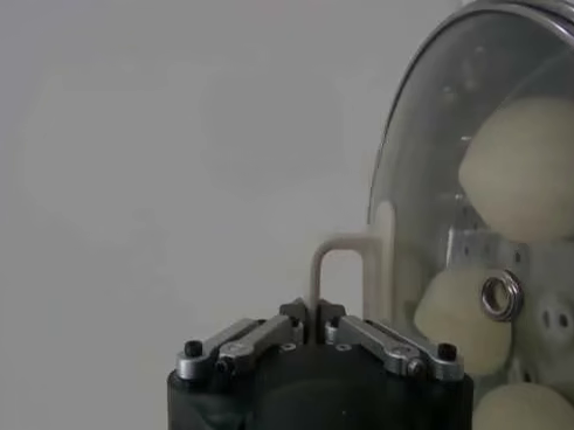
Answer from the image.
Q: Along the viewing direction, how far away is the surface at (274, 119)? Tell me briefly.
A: Estimated at 56.4 centimeters.
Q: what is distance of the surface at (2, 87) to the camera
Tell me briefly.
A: 53.0 centimeters.
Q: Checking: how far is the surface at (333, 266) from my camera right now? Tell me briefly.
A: It's roughly 55.1 centimeters from the lens.
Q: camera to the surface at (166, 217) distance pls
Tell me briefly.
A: Approximately 53.8 centimeters.
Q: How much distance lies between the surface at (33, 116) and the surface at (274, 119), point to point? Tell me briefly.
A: That's roughly 33.5 centimeters.
